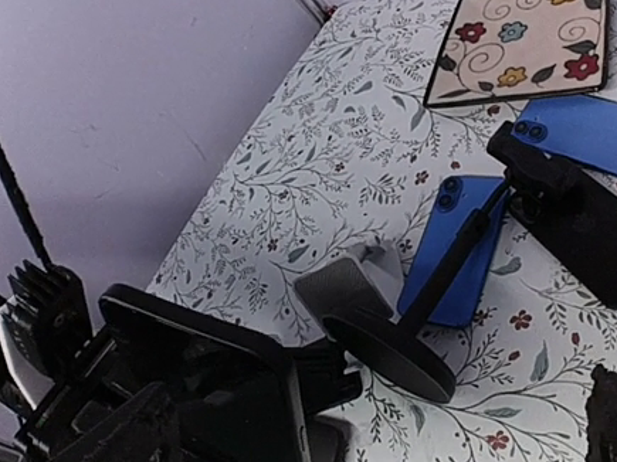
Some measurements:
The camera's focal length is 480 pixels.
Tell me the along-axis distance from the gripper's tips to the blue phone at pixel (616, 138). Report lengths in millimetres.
299
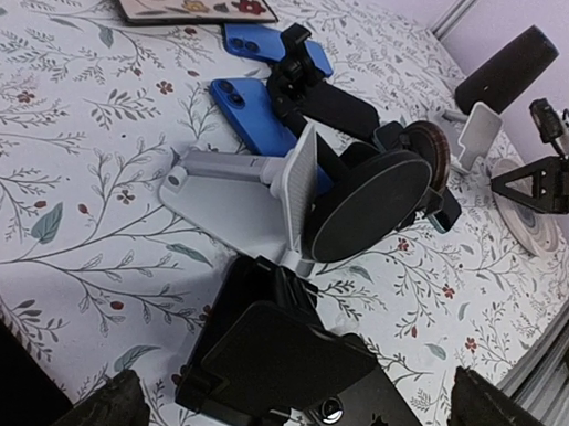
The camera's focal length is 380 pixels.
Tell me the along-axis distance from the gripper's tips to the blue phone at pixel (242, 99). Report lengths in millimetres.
286
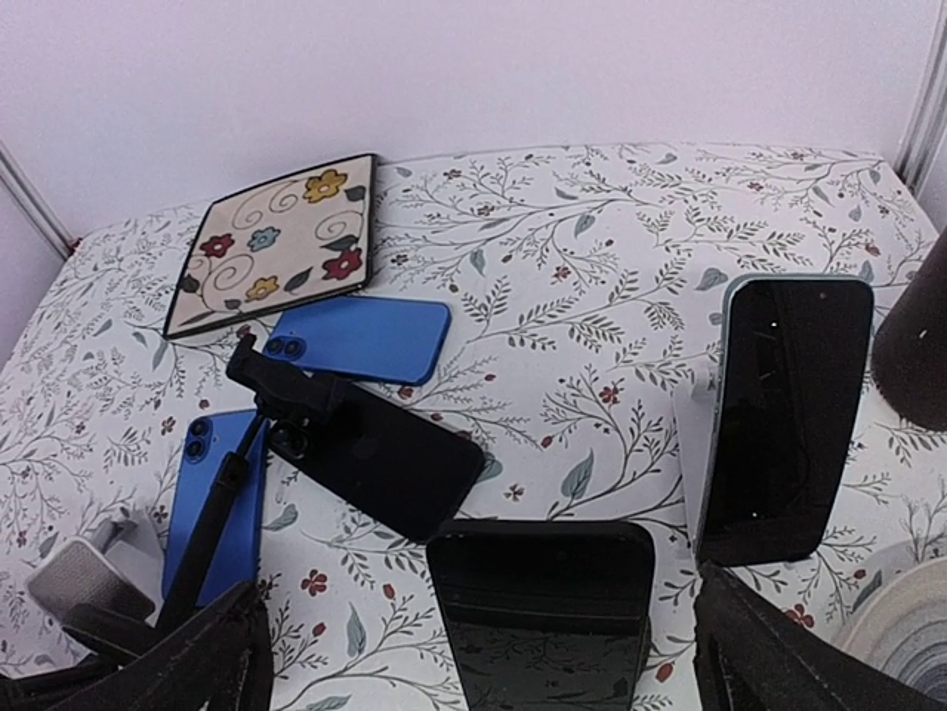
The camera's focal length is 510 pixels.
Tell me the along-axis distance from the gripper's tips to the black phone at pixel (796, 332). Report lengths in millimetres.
97
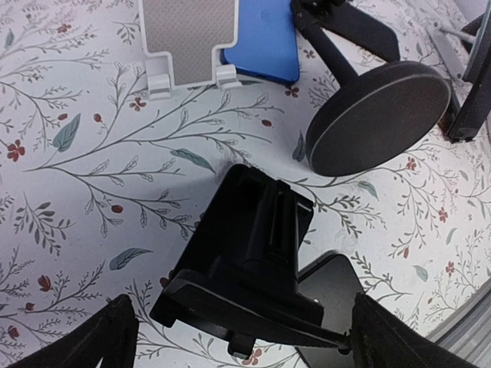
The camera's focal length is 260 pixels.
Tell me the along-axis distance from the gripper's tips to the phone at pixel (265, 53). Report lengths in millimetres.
170
